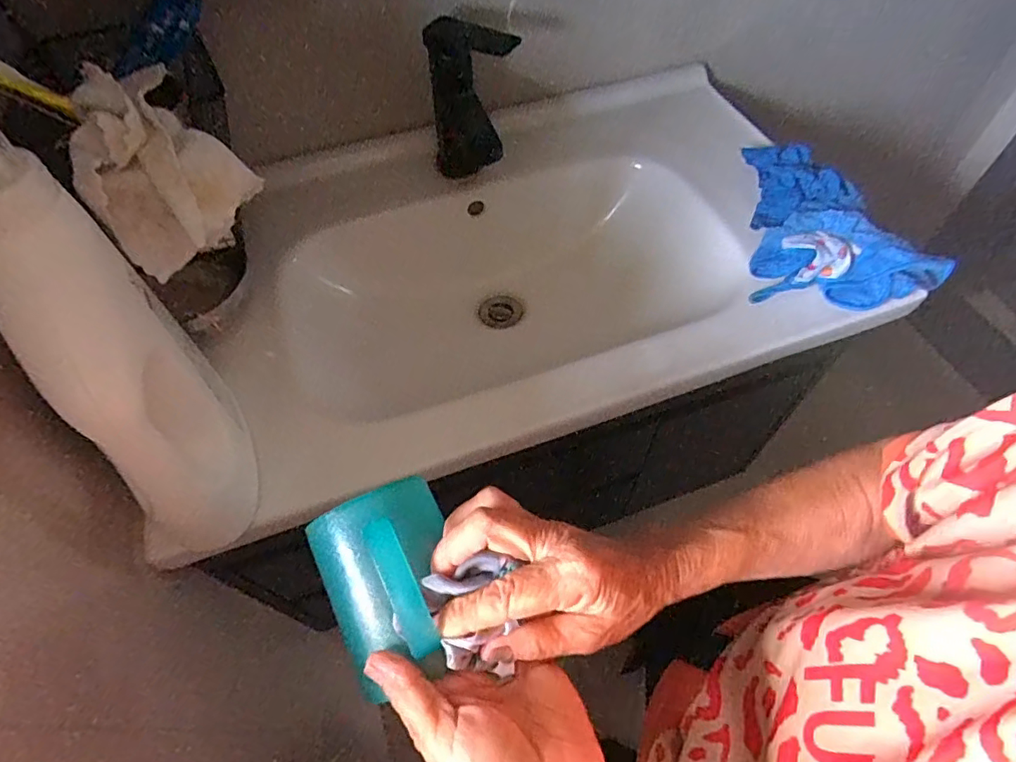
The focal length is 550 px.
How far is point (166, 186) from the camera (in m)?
0.373
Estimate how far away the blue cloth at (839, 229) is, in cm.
60.7
